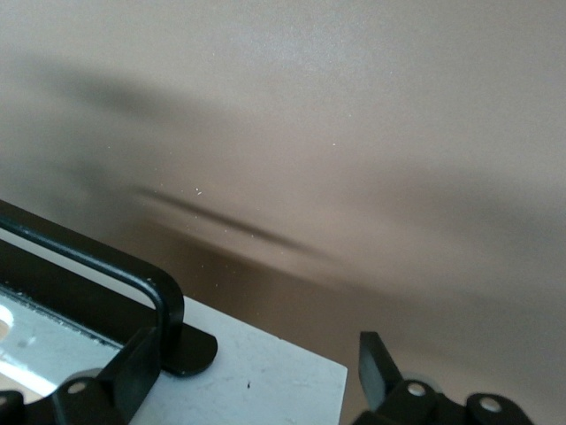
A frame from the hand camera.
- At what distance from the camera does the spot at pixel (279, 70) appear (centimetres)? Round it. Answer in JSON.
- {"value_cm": 25}
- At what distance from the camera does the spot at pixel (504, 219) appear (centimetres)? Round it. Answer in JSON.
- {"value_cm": 24}
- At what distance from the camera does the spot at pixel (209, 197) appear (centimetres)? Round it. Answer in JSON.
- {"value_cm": 30}
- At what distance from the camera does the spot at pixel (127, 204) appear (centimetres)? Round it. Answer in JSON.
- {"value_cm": 33}
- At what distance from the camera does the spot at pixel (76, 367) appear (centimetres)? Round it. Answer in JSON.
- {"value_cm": 14}
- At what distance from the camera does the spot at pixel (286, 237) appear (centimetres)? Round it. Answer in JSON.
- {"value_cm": 29}
